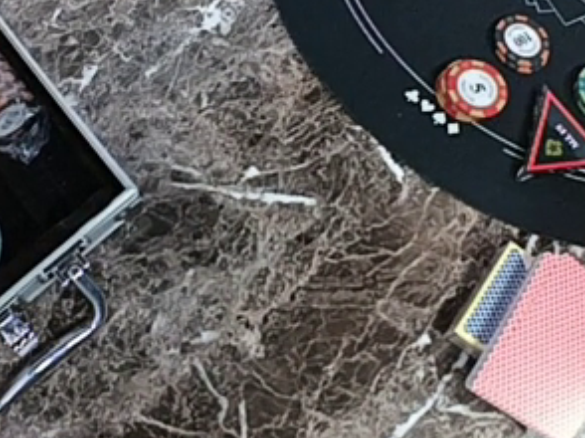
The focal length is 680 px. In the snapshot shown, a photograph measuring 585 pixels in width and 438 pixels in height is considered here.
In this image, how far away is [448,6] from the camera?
445 millimetres

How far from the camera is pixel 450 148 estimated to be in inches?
16.26

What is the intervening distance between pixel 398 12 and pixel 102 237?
24.1cm

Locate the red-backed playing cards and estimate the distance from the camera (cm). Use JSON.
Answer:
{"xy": [560, 345], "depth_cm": 34.5}

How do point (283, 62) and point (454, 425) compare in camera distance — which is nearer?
point (454, 425)

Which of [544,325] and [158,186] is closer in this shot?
[544,325]

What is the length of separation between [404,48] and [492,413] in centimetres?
23.4

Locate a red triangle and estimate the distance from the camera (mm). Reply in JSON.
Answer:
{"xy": [566, 136], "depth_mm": 418}

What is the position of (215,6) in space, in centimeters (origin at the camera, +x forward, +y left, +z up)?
(43.5, 5.1, 14.0)

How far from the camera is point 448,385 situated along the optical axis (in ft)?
1.221

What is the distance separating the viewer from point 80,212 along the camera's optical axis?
35.9 cm

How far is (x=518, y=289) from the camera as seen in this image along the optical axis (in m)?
0.362

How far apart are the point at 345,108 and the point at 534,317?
16.9cm

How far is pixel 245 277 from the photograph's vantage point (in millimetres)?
384

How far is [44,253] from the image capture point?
1.147 ft

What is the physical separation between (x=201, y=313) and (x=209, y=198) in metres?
0.068

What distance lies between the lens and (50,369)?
357 millimetres

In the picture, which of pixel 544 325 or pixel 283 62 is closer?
pixel 544 325

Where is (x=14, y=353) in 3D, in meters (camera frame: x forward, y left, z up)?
(0.359, 0.157, -0.076)
